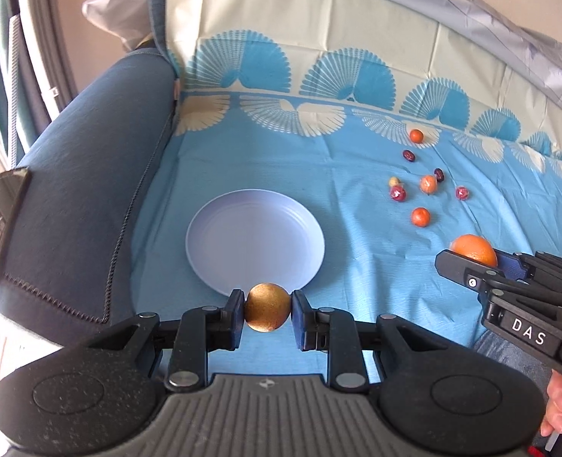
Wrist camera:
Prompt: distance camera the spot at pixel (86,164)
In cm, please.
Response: 30.2

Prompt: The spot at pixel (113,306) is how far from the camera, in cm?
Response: 28.3

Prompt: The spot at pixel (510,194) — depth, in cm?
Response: 59.2

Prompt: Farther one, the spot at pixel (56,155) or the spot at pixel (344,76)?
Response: spot at pixel (344,76)

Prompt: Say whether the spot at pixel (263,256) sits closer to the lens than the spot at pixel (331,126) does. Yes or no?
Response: Yes.

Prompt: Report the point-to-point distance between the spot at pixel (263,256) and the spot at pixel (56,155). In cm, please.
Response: 33.1

